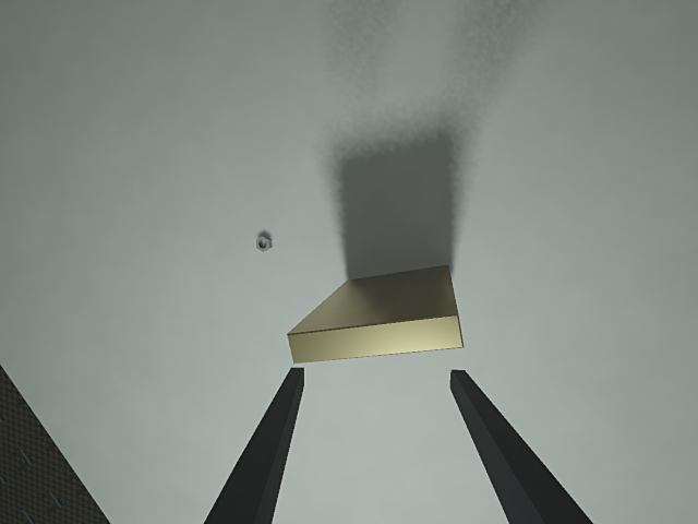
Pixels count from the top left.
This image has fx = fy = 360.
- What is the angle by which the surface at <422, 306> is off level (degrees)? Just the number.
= 90
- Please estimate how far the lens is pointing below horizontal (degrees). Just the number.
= 73
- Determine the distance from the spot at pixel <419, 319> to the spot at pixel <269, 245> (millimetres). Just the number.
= 192
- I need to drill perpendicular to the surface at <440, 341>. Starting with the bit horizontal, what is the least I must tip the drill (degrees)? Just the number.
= 90
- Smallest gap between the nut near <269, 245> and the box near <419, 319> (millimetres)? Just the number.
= 76
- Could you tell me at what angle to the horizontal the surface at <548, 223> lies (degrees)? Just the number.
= 0
